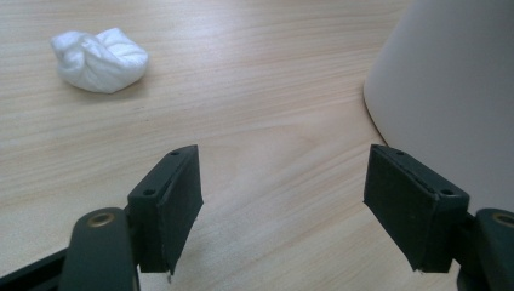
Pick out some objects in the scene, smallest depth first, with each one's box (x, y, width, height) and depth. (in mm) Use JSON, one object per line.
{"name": "white crumpled cloth", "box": [51, 28, 97, 65], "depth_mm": 145}
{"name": "white plastic container", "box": [364, 0, 150, 213], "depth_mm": 146}

